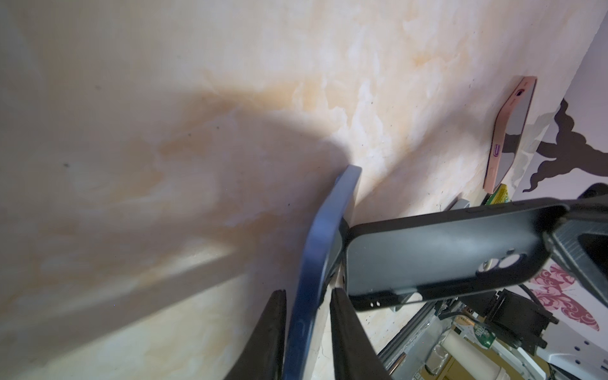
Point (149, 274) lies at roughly 77mm from the camera.
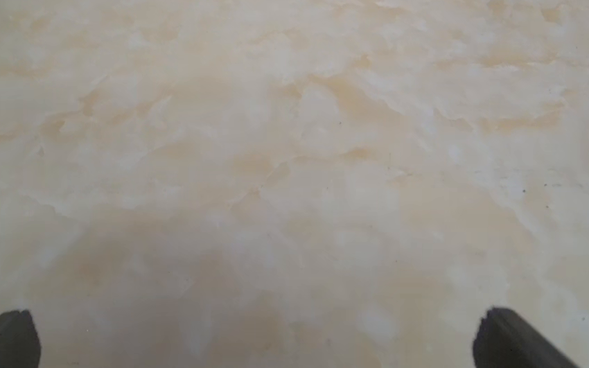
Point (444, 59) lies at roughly 315mm from the camera.
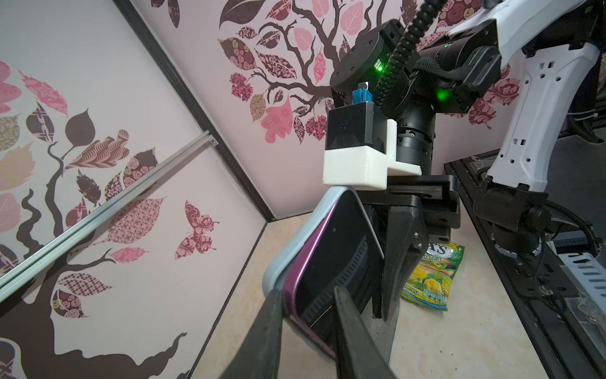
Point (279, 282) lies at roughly 93mm from the camera.
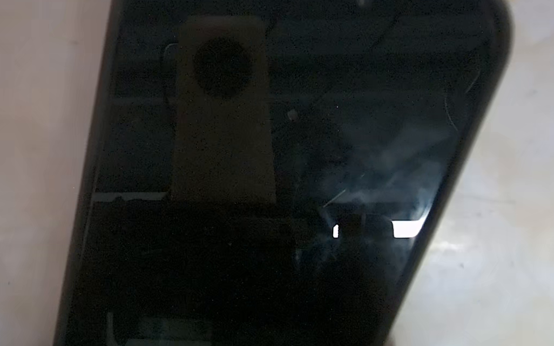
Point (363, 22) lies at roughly 74mm from the camera.
